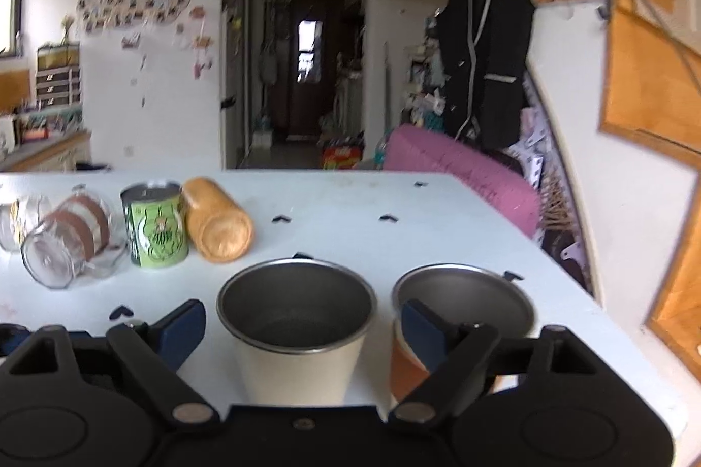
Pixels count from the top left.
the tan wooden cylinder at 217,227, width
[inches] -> 2.7 inches
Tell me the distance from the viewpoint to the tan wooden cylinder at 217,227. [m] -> 0.410 meters
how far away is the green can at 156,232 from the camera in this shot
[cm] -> 38.5 centimeters
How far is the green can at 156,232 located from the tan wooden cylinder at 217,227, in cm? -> 6.8 centimeters
